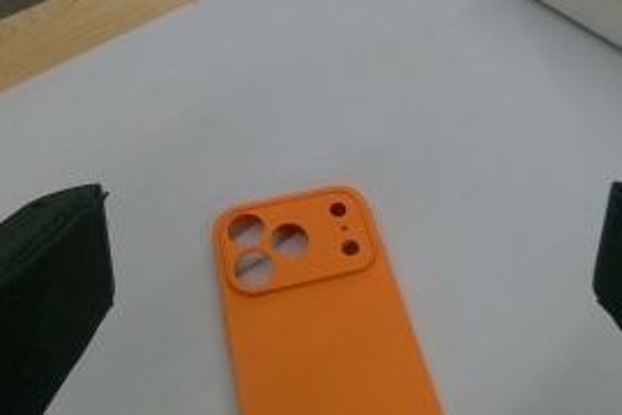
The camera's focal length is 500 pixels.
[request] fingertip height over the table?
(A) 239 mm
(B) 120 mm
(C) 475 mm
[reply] (B)
